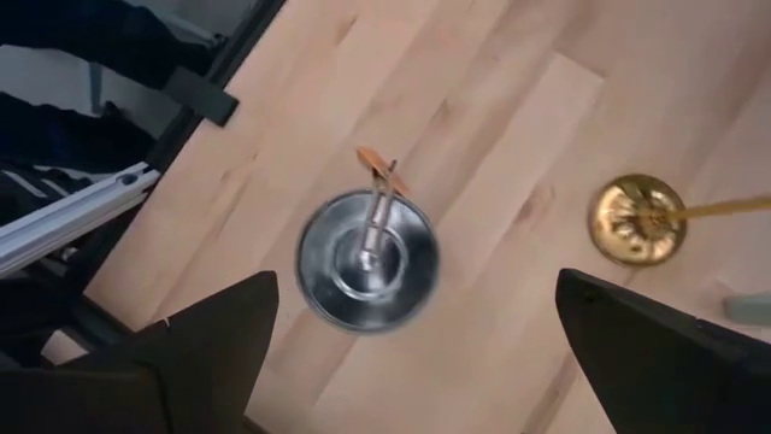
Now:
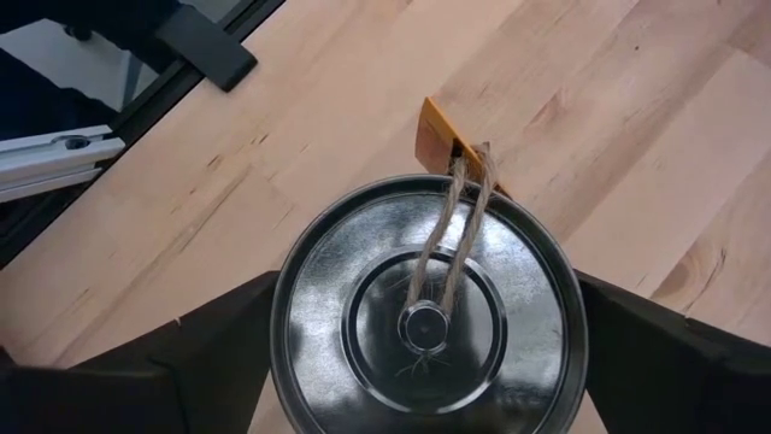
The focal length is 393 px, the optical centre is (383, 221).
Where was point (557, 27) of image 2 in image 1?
[442, 48]
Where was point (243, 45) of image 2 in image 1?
[226, 91]
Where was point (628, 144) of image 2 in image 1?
[493, 126]
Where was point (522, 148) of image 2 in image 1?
[426, 139]
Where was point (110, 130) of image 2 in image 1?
[147, 165]
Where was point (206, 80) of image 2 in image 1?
[206, 119]
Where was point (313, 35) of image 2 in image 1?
[275, 75]
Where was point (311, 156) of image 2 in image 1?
[289, 163]
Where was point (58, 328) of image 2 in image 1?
[146, 301]
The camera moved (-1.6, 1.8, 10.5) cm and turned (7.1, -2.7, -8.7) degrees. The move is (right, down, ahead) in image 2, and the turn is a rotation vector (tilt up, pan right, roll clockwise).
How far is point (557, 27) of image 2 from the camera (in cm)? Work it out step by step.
Match in image 1: (442, 48)
Lens distortion: small
With the camera's turn undone = (442, 48) rotated by (-7.1, 2.7, 8.7) degrees = (479, 114)
Disparity in y = 114 - 27 = 87 px
Pixels from centre = 114 - 221 = -107 px
Depth = (focal length * move down - pixels from centre * move ahead) / disparity = (393 * 1.8 - (-107) * 10.5) / 87 = (707.4 - (-1123.5)) / 87 = 1830.9 / 87 = 21.0 cm
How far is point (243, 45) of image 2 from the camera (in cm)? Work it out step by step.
Match in image 1: (226, 91)
Lens distortion: small
With the camera's turn undone = (226, 91) rotated by (-7.1, 2.7, 8.7) degrees = (269, 125)
Disparity in y = 125 - 45 = 80 px
Pixels from centre = 125 - 221 = -96 px
Depth = (focal length * move down - pixels from centre * move ahead) / disparity = (393 * 1.8 - (-96) * 10.5) / 80 = (707.4 - (-1008)) / 80 = 1715.4 / 80 = 21.4 cm
